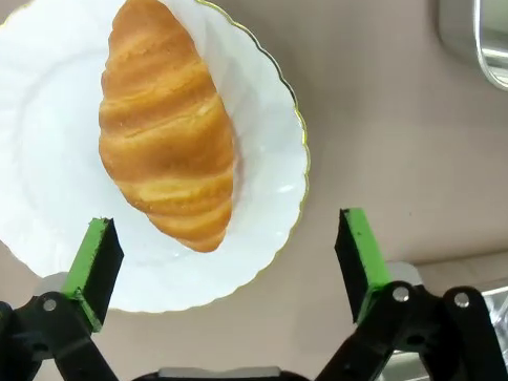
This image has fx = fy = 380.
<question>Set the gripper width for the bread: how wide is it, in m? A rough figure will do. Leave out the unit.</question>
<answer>0.07</answer>
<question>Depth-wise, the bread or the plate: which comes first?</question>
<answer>bread</answer>
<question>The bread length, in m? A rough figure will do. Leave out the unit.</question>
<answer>0.12</answer>
